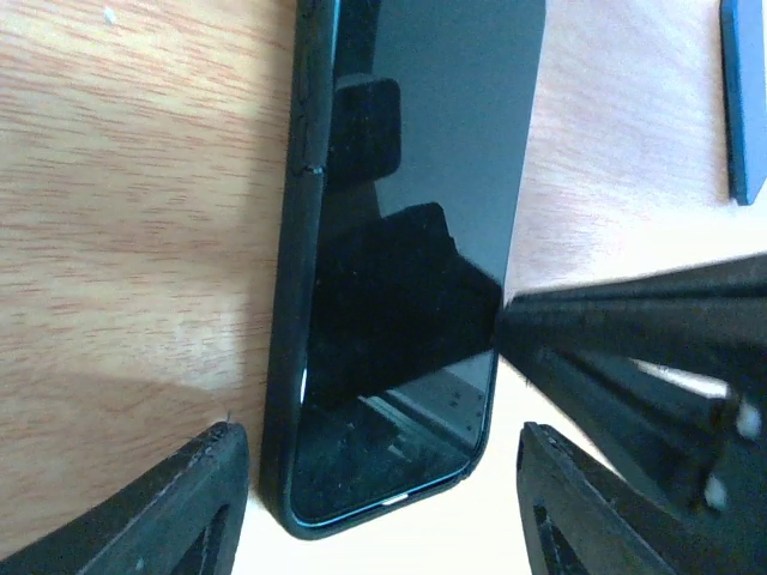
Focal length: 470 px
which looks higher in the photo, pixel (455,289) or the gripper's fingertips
pixel (455,289)
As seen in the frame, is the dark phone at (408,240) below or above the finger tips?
above
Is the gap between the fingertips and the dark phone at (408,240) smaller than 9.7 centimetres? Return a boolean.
true
